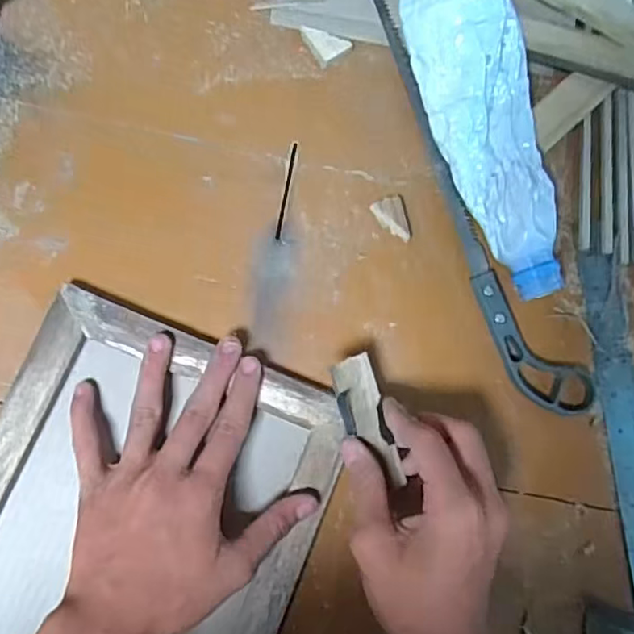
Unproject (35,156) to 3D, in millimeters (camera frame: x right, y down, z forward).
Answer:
(-186, -106, 397)

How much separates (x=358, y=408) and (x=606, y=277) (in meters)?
0.207

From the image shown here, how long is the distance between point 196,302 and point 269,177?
0.099 m

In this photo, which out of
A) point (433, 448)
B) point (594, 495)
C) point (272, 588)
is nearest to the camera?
point (433, 448)

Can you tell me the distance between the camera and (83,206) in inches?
15.57

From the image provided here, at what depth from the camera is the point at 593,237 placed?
0.425m

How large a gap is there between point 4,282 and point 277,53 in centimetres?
23.9

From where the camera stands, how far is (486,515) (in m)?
0.313

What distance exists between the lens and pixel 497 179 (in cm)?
39.9

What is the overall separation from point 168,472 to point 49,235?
175 mm

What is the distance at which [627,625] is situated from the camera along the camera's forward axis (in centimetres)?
40.1

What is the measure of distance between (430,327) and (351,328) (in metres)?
0.055

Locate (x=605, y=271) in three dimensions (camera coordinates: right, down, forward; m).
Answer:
(0.205, -0.032, 0.426)

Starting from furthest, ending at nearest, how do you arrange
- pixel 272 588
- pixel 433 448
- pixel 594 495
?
pixel 594 495
pixel 272 588
pixel 433 448

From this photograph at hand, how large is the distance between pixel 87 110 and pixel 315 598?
35.6cm

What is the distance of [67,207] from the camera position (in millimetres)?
394

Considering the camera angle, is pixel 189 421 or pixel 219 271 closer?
pixel 189 421

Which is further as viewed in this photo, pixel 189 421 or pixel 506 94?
pixel 506 94

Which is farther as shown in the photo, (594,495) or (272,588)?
(594,495)

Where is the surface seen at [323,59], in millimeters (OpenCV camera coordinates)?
(5, -179, 417)

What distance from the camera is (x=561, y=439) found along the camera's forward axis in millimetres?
416

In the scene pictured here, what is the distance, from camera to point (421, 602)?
0.305 metres

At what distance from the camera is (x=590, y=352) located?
1.375 ft
